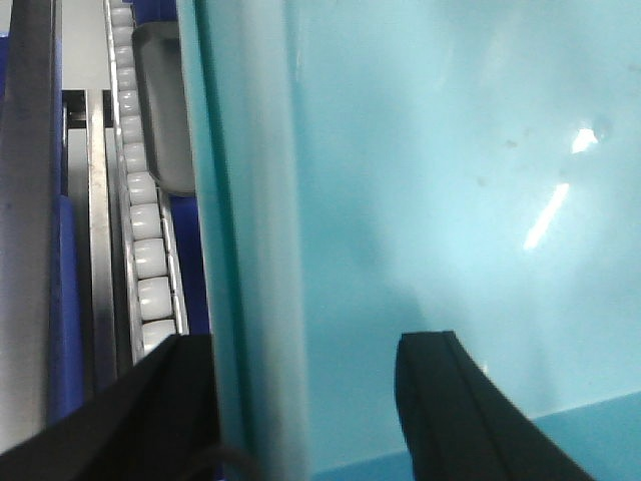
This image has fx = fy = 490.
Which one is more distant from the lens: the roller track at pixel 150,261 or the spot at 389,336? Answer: roller track at pixel 150,261
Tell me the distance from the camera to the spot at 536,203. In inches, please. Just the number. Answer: 7.3
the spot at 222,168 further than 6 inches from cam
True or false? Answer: false
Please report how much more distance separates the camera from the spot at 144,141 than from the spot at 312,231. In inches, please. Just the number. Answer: 11.1
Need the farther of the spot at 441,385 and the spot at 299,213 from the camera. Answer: spot at 299,213
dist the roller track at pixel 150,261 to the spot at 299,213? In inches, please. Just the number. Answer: 10.8
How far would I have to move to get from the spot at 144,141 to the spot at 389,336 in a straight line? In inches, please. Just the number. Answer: 13.7
